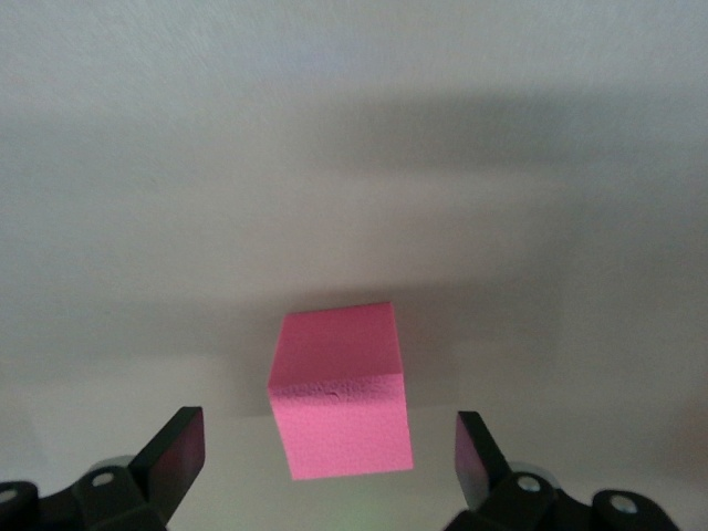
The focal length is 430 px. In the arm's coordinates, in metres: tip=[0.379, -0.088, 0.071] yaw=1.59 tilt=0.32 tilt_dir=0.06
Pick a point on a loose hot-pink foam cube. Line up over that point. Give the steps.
Loose hot-pink foam cube: pixel (340, 388)
Going straight down, the gripper lands at: (332, 395)
Error right in the picture ≈ 0.004 m
Error up in the picture ≈ 0.004 m
Picture right, in the arm's axes = (cos(yaw), sin(yaw)) = (cos(1.59), sin(1.59)) = (-0.019, 1.000)
Picture up, in the arm's axes = (-sin(yaw), cos(yaw)) = (-1.000, -0.019)
Move = error right × picture right + error up × picture up = 0.004 × (-0.019, 1.000) + 0.004 × (-1.000, -0.019) = (-0.004, 0.004) m
Goal = tip + move = (0.379, -0.088) + (-0.004, 0.004) = (0.375, -0.084) m
Distance to move = √((-0.004)² + 0.004²) = 0.006 m
Lined up before moving (within 0.02 m)? 0.006 < 0.02, so yes
